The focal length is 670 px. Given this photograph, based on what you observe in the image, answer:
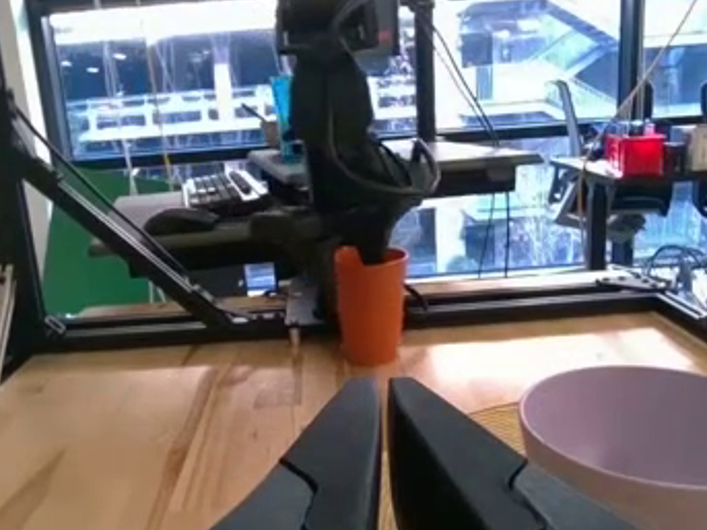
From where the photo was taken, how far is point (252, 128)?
11.273ft

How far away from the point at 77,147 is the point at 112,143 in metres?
0.19

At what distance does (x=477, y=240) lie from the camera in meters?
3.44

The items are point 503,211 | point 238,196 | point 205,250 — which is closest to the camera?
point 205,250

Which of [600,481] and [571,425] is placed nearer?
[600,481]

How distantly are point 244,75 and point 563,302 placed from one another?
2903mm

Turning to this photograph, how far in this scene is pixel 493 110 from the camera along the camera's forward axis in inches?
141.58

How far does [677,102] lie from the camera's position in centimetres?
363.1

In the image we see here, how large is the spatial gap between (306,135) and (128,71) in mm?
3154

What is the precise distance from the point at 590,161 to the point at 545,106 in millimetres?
1097

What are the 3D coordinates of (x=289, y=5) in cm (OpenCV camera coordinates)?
(-5.1, -20.6, 53.8)

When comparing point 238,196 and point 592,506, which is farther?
point 238,196

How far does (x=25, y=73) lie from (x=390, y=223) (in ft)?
10.73

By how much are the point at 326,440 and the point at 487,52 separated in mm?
3708

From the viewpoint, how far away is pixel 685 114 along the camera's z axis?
11.974 ft

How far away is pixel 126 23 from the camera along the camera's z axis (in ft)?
10.89

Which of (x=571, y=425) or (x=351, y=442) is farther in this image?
(x=571, y=425)

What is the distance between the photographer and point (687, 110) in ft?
11.95

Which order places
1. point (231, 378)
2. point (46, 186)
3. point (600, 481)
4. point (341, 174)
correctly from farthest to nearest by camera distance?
point (46, 186)
point (231, 378)
point (341, 174)
point (600, 481)

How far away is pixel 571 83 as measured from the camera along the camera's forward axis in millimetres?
3583

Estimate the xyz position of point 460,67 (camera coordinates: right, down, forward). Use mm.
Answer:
(554, -1028, 3550)

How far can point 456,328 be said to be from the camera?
752 millimetres

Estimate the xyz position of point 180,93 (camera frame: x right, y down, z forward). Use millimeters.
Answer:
(-882, -868, 3398)
